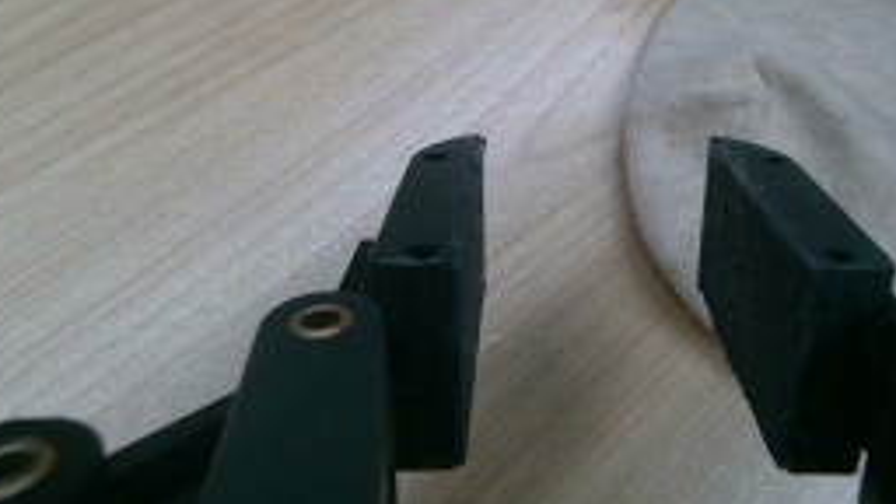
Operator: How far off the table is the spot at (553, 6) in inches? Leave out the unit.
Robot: 0.0
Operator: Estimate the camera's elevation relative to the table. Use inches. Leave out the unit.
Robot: 5.1
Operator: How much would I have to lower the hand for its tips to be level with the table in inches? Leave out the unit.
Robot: 1.0
